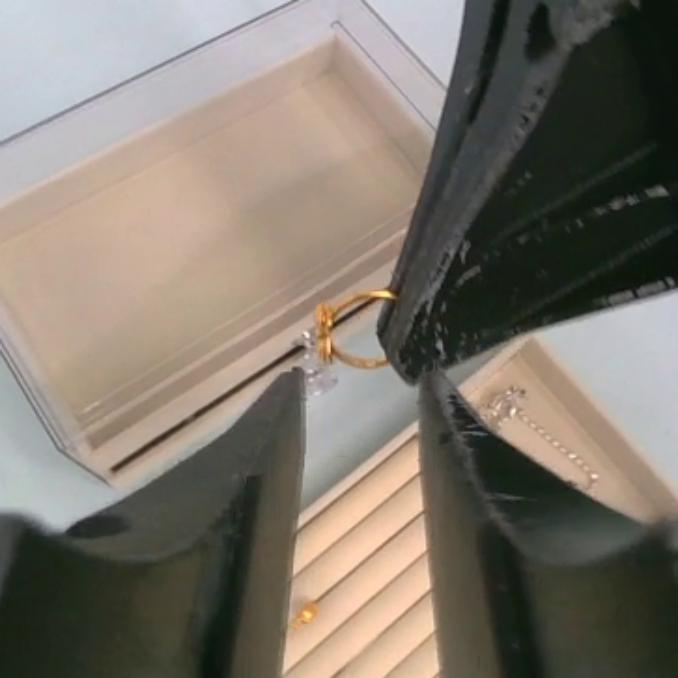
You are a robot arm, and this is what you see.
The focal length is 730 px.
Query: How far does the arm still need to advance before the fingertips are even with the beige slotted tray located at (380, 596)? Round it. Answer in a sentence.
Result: The approach-axis offset between the TCP and the beige slotted tray located at (380, 596) is 3 cm.
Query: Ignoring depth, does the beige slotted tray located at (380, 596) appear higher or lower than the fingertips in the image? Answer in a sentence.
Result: In the image, the beige slotted tray located at (380, 596) appears lower than the fingertips.
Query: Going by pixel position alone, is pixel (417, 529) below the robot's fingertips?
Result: Yes.
